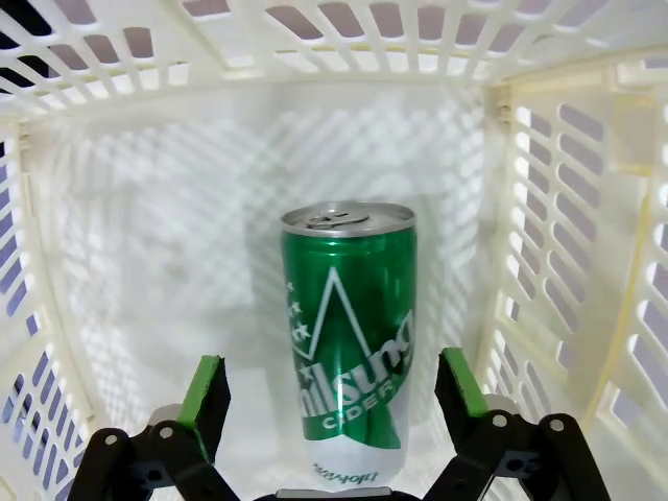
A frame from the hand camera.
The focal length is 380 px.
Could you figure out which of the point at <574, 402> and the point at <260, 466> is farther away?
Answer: The point at <260, 466>.
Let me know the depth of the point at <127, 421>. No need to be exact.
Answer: 8 inches.
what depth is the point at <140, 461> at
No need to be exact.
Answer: 3 inches.
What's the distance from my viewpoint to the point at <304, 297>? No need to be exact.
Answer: 5 inches.
